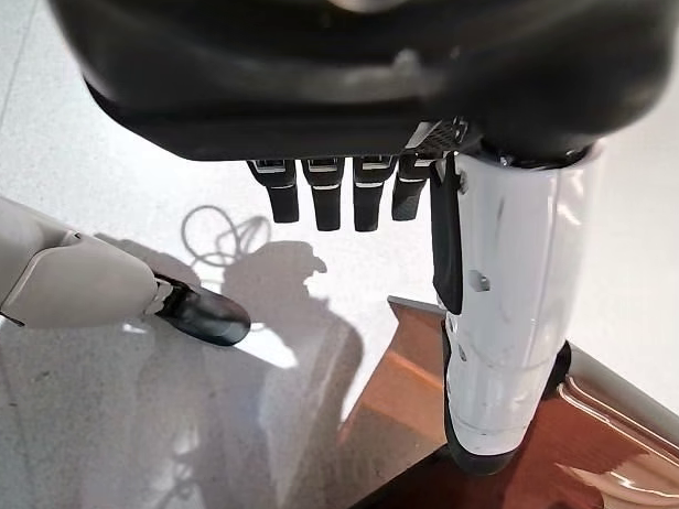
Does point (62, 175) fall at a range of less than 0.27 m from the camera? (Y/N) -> N
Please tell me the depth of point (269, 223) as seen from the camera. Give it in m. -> about 0.507 m
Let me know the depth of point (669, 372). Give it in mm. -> about 689 mm
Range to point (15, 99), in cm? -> about 43.0 cm
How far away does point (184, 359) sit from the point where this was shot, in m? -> about 0.456 m
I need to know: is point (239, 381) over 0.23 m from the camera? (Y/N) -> Y
